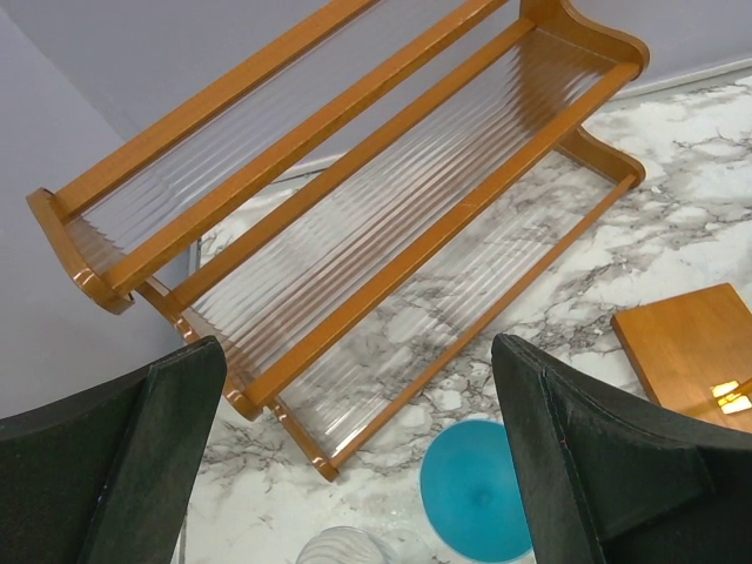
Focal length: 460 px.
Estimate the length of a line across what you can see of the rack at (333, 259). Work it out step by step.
Physical size: about 33.1 cm
Edges: (253, 55), (500, 310)
Size in the image = sqrt((500 - 253)^2 + (310 - 55)^2) = 355 px
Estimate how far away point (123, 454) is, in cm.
9.0
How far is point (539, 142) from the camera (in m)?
0.415
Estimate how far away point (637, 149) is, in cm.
58.6
